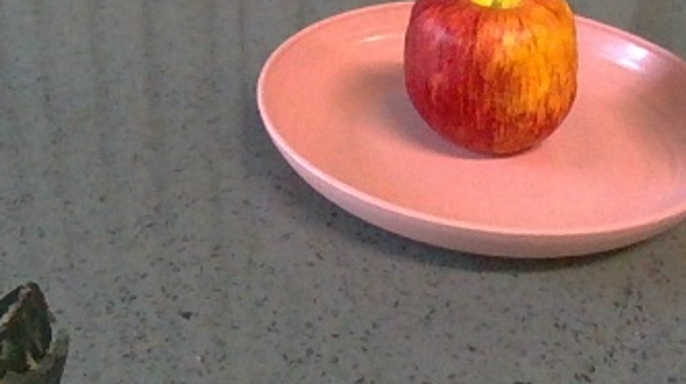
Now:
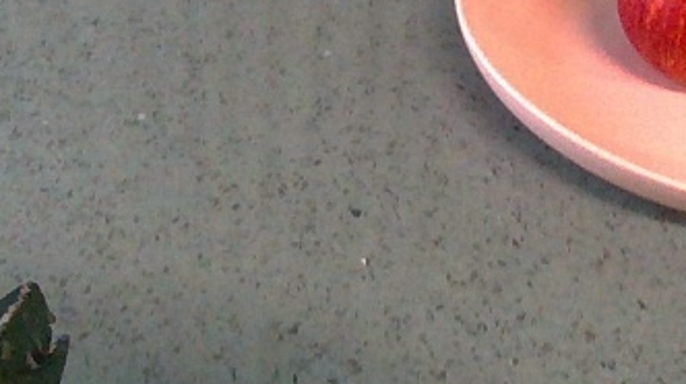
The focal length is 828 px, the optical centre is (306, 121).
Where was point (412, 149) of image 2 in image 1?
[236, 248]
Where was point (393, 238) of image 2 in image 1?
[226, 331]
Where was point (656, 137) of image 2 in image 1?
[461, 200]
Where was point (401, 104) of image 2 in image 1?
[222, 210]
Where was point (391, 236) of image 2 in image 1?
[223, 330]
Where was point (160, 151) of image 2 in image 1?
out of view
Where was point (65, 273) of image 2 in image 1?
out of view
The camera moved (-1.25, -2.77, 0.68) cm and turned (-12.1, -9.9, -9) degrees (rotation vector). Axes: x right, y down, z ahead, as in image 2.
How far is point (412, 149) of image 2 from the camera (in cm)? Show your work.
Same point in image 1: (236, 248)
Lens distortion: small
With the camera's turn undone = (236, 248) rotated by (12.1, 9.9, 9) degrees = (374, 71)
Shift in y = 71 - 149 = -78 px
Pixels from centre = 71 - 121 = -50 px
Depth = (focal length * move down - pixels from centre * move ahead) / shift = (828 * (-2.77) - (-50) * 0.68) / (-78) = (-2293.56 - (-34)) / (-78) = -2259.56 / (-78) = 29.0 cm
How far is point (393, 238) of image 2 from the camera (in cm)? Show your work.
Same point in image 1: (226, 331)
Lens distortion: small
With the camera's turn undone = (226, 331) rotated by (12.1, 9.9, 9) degrees = (352, 148)
Shift in y = 148 - 238 = -90 px
Pixels from centre = 148 - 121 = 27 px
Depth = (focal length * move down - pixels from centre * move ahead) / shift = (828 * (-2.77) - 27 * 0.68) / (-90) = (-2293.56 - 18.36) / (-90) = -2311.92 / (-90) = 25.7 cm
